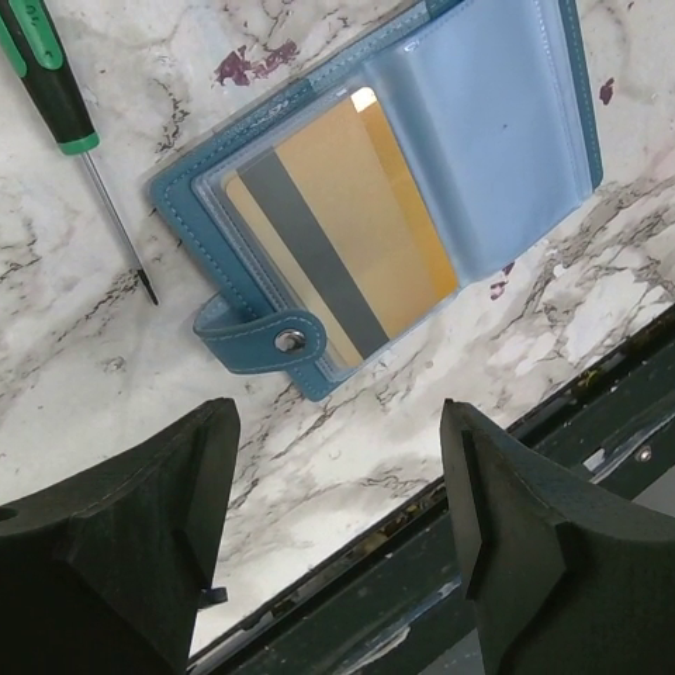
Input: Is the gripper's aim off the card holder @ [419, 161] by no more than 2 cm?
Output: nope
Input: Please estimate how far the green-handled screwdriver lies ahead of the gripper tips along its pointing axis. Use cm. Number only.
Output: 5.2
Input: For alignment with the green-handled screwdriver, what lateral step should the arm take in cm? Number only. Count left as positive.
Output: 6.9
Input: How much further along its pointing direction must the tool tip go to reach the level of the card holder in cm? Number only.
Output: 8.5
Input: How far does the yellow-gold credit card lie from the point of view of this shot in cm? Number only.
Output: 17.8
Input: How big is the sideways gap from the hand to the yellow-gold credit card, and which way in cm? Number only. Count left as positive.
Output: 0.3
